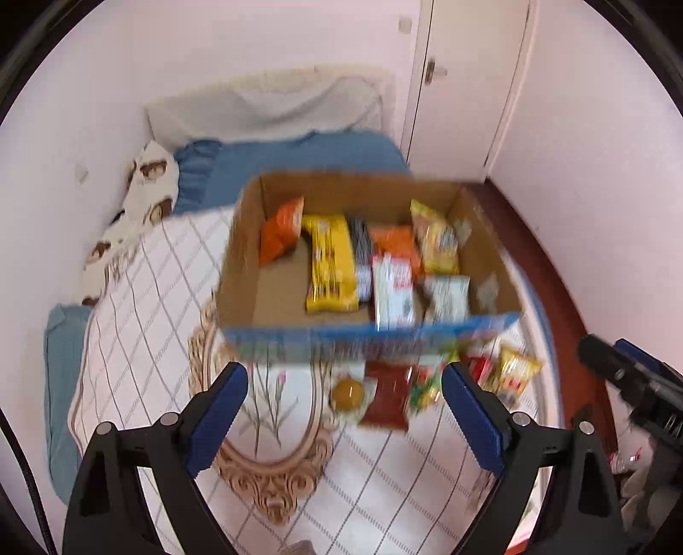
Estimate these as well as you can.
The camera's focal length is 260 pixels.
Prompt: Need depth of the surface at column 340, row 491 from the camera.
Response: ~25.1 centimeters

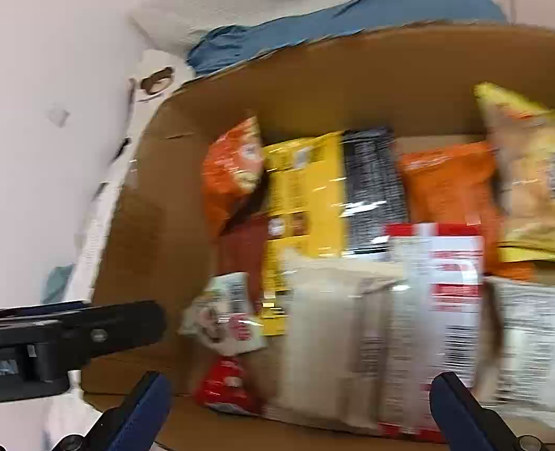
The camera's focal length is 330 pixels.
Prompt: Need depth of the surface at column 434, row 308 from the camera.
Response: ~16.6 centimeters

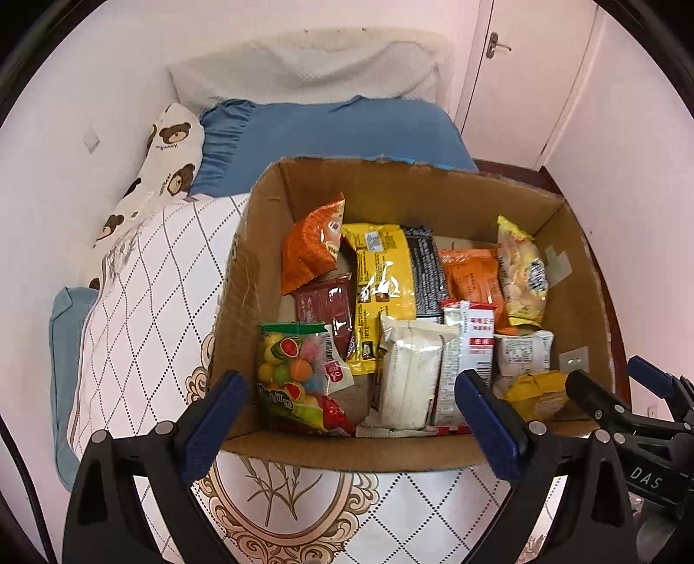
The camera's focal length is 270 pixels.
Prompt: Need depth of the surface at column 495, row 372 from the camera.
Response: ~23.7 centimeters

